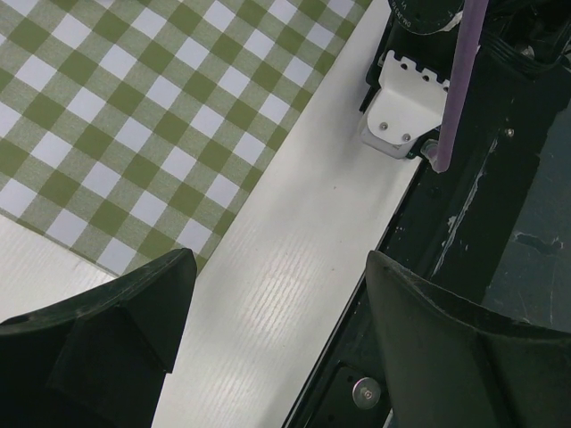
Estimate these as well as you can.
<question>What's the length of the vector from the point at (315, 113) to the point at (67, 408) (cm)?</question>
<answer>33.8 cm.</answer>
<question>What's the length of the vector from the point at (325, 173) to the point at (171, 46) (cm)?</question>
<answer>19.5 cm.</answer>
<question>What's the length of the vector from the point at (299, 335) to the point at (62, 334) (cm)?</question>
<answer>29.6 cm.</answer>
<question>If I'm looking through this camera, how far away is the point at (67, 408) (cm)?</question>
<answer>6.9 cm.</answer>
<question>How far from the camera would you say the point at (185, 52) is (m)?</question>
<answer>0.338 m.</answer>
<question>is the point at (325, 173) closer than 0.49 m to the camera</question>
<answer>Yes.</answer>
